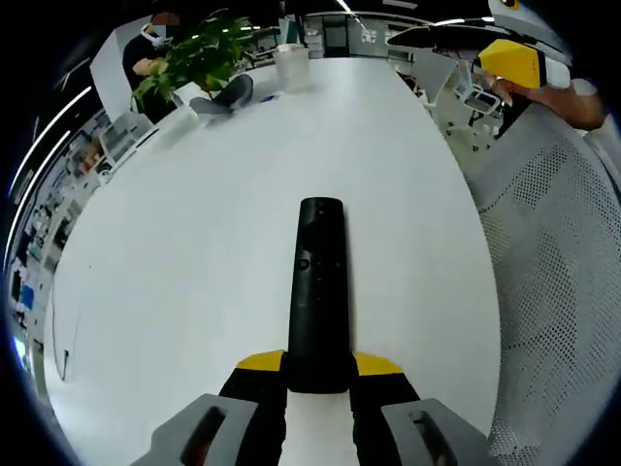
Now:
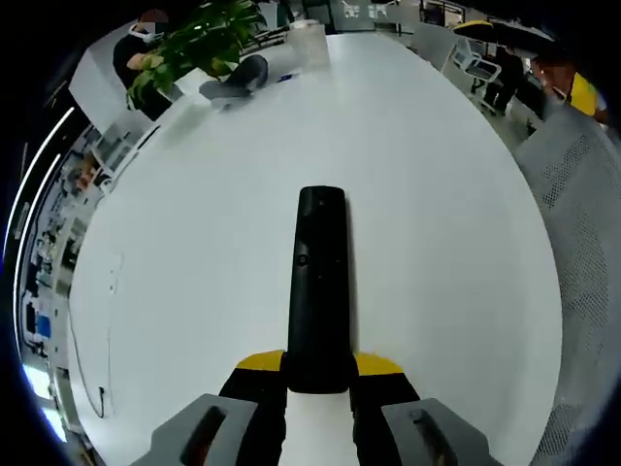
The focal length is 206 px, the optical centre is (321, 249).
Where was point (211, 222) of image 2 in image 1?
[166, 222]
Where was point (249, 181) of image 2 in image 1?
[200, 191]
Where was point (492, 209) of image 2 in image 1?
[411, 227]
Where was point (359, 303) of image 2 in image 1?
[242, 299]
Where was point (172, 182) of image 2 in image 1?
[151, 184]
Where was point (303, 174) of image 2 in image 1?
[237, 189]
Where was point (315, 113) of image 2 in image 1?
[271, 135]
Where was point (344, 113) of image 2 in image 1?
[295, 135]
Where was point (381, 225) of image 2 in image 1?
[279, 236]
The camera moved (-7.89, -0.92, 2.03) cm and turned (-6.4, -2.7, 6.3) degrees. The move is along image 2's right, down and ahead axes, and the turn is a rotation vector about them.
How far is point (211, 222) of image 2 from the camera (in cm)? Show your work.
In image 1: (166, 222)
Lens distortion: too large to triangulate
Depth by eye ≈ 19.7 cm
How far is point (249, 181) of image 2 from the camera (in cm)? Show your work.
In image 1: (200, 191)
Lens distortion: too large to triangulate
Depth by eye ≈ 20.9 cm
